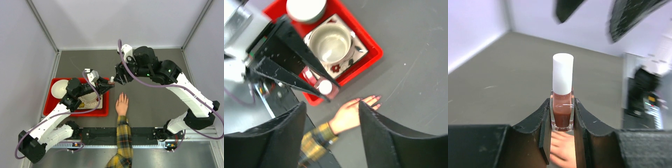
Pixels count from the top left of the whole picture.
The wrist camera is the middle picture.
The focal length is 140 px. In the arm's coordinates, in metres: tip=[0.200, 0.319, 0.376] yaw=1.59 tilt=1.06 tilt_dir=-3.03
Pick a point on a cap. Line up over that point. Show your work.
Cap: pixel (325, 86)
Where the gripper would land: (349, 108)
Gap right in the image: about -0.018 m
Gap up in the image: about 0.026 m
Image right, in the arm's axes = (cos(yaw), sin(yaw)) = (cos(1.59), sin(1.59)) = (-0.019, 1.000)
Image up, in the arm's axes = (-sin(yaw), cos(yaw)) = (-1.000, -0.019)
Move = gap right * image right + gap up * image up = -0.018 * (-0.019, 1.000) + 0.026 * (-1.000, -0.019) = (-0.026, -0.018) m
Target = tip + move = (0.200, 0.319) + (-0.026, -0.018) = (0.174, 0.301) m
Distance to move = sqrt((-0.026)^2 + (-0.018)^2) = 0.032 m
Lined up before the move (within 0.02 m)? 0.032 >= 0.02, so no
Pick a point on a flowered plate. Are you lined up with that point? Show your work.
Flowered plate: pixel (359, 52)
Where the gripper would land: (349, 108)
Gap right in the image: about 0.037 m
Gap up in the image: about 0.197 m
Image right, in the arm's axes = (cos(yaw), sin(yaw)) = (cos(1.59), sin(1.59)) = (-0.019, 1.000)
Image up, in the arm's axes = (-sin(yaw), cos(yaw)) = (-1.000, -0.019)
Move = gap right * image right + gap up * image up = 0.037 * (-0.019, 1.000) + 0.197 * (-1.000, -0.019) = (-0.198, 0.033) m
Target = tip + move = (0.200, 0.319) + (-0.198, 0.033) = (0.002, 0.352) m
Distance to move = sqrt((-0.198)^2 + 0.033^2) = 0.201 m
Lined up (within 0.02 m)? 0.201 >= 0.02, so no
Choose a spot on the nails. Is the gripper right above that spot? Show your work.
Nails: pixel (378, 97)
Where the gripper would land: (349, 108)
Gap right in the image: about 0.101 m
Gap up in the image: about 0.036 m
Image right, in the arm's axes = (cos(yaw), sin(yaw)) = (cos(1.59), sin(1.59)) = (-0.019, 1.000)
Image up, in the arm's axes = (-sin(yaw), cos(yaw)) = (-1.000, -0.019)
Move = gap right * image right + gap up * image up = 0.101 * (-0.019, 1.000) + 0.036 * (-1.000, -0.019) = (-0.038, 0.100) m
Target = tip + move = (0.200, 0.319) + (-0.038, 0.100) = (0.162, 0.419) m
Distance to move = sqrt((-0.038)^2 + 0.100^2) = 0.107 m
Lined up (within 0.02 m)? 0.107 >= 0.02, so no
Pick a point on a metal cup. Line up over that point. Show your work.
Metal cup: pixel (329, 43)
Where the gripper would land: (349, 108)
Gap right in the image: about -0.072 m
Gap up in the image: about 0.238 m
Image right, in the arm's axes = (cos(yaw), sin(yaw)) = (cos(1.59), sin(1.59)) = (-0.019, 1.000)
Image up, in the arm's axes = (-sin(yaw), cos(yaw)) = (-1.000, -0.019)
Move = gap right * image right + gap up * image up = -0.072 * (-0.019, 1.000) + 0.238 * (-1.000, -0.019) = (-0.237, -0.077) m
Target = tip + move = (0.200, 0.319) + (-0.237, -0.077) = (-0.037, 0.242) m
Distance to move = sqrt((-0.237)^2 + (-0.077)^2) = 0.249 m
Lined up before the move (within 0.02 m)? 0.249 >= 0.02, so no
